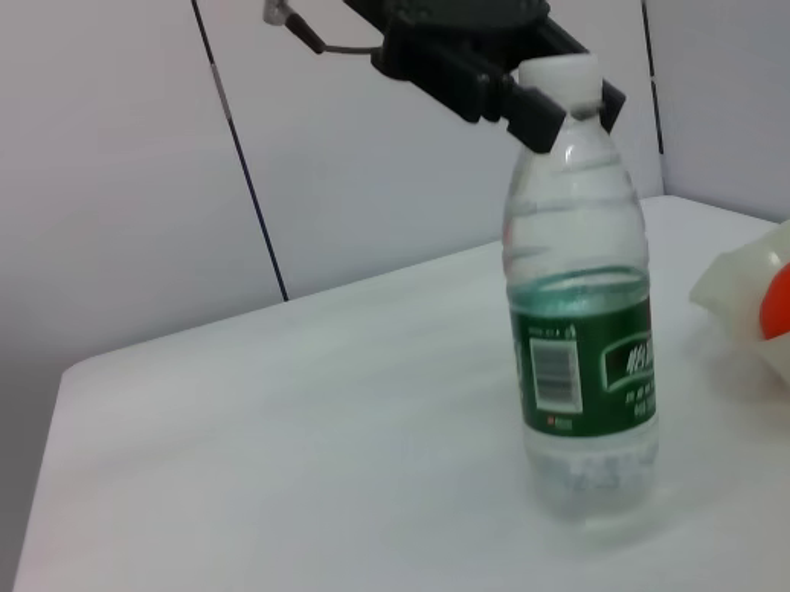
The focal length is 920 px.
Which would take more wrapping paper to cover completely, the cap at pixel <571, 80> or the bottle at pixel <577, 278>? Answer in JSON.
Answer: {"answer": "the bottle"}
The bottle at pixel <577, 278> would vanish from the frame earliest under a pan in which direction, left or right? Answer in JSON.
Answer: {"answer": "left"}
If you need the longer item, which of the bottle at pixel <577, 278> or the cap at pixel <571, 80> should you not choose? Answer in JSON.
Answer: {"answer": "the cap"}
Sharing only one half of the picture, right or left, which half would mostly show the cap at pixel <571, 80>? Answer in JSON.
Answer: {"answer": "right"}
